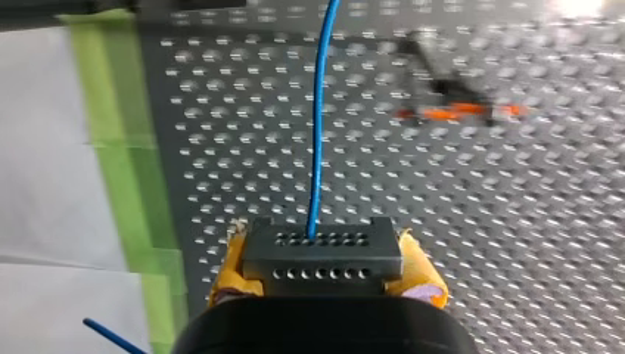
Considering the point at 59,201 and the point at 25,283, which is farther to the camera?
the point at 25,283

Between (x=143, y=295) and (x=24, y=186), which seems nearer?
(x=24, y=186)

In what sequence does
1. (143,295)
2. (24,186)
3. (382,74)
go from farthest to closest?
(143,295) → (24,186) → (382,74)

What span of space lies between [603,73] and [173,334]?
16.14 inches

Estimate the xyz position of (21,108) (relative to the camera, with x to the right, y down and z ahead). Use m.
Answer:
(-0.226, -0.063, 0.344)

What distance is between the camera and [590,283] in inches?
14.09

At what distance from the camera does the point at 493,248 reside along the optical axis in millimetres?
351

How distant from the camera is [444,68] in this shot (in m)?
0.30

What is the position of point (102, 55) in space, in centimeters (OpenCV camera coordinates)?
(-15.1, -9.6, 31.8)

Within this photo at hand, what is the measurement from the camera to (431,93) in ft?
1.00

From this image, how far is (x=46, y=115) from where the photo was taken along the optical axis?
1.128 ft

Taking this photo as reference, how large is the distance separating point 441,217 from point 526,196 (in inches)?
2.47

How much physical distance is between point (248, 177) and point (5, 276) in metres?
0.27

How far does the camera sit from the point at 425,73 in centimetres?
29.9

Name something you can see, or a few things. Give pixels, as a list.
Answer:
- blue cable (317, 117)
- black connector (322, 250)

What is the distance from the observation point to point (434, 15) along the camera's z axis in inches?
11.16

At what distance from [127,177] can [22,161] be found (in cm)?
9.0

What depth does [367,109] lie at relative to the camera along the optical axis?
314 millimetres
